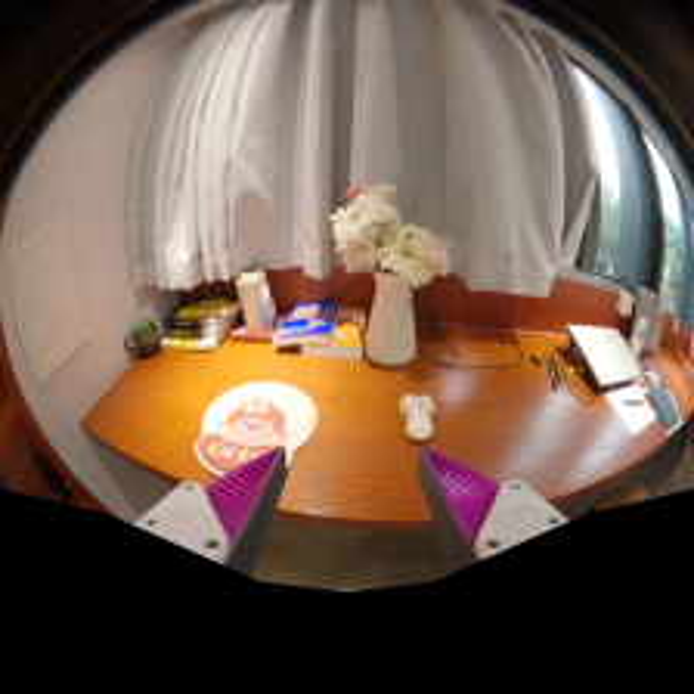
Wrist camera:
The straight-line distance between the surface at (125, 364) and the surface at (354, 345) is 699 millimeters.
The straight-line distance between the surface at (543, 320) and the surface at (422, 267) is 610 millimeters.
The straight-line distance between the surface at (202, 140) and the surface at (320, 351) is 623 millimeters.
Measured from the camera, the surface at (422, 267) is 458 millimeters away.
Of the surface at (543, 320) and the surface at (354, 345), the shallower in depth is the surface at (354, 345).
